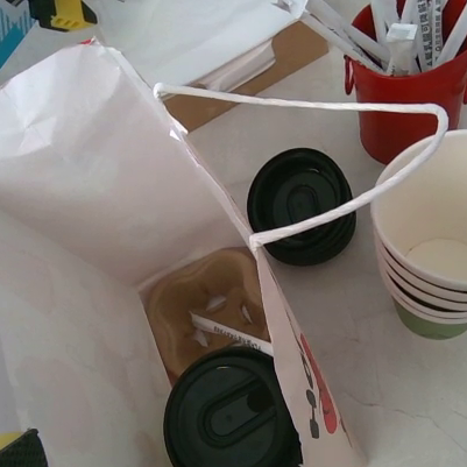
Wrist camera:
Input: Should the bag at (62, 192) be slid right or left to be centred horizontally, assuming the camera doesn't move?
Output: right
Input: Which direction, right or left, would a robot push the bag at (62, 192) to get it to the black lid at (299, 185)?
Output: right
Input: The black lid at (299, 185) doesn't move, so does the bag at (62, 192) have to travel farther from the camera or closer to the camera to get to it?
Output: farther
